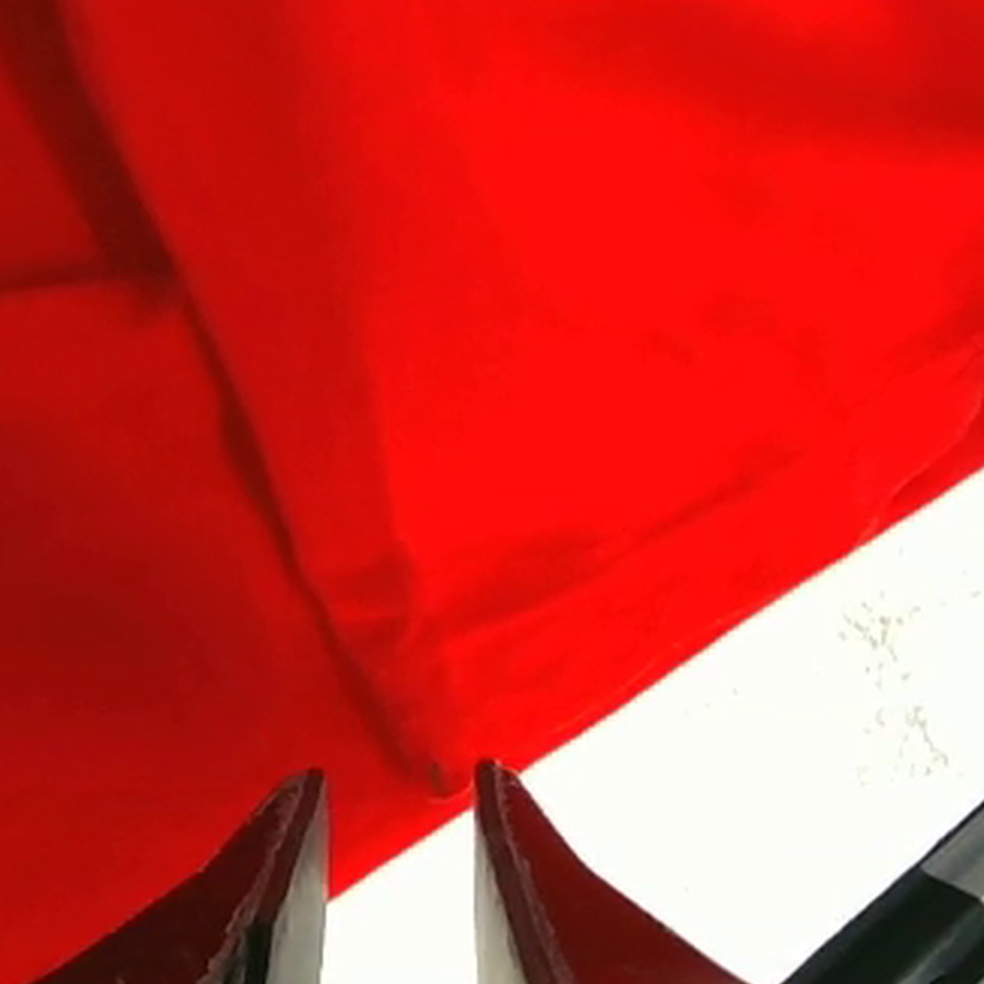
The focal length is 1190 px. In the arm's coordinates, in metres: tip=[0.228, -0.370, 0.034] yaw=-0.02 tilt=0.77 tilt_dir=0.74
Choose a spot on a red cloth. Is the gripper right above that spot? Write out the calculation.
Red cloth: at (43, 384)
Spot straight below the gripper: (313, 739)
Gap right in the picture ≈ -0.033 m
Gap up in the picture ≈ 0.052 m
Picture right, in the arm's axes = (cos(yaw), sin(yaw)) = (cos(-0.02), sin(-0.02)) = (1.000, -0.020)
Picture up, in the arm's axes = (-sin(yaw), cos(yaw)) = (0.020, 1.000)
Move = gap right · picture right + gap up · picture up = -0.033 · (1.000, -0.020) + 0.052 · (0.020, 1.000) = (-0.032, 0.053) m
New position = tip + move = (0.228, -0.370) + (-0.032, 0.053) = (0.196, -0.317) m
Distance to move = √((-0.032)² + 0.053²) = 0.062 m
Lined up (within 0.02 m)? 0.062 ≥ 0.02, so no
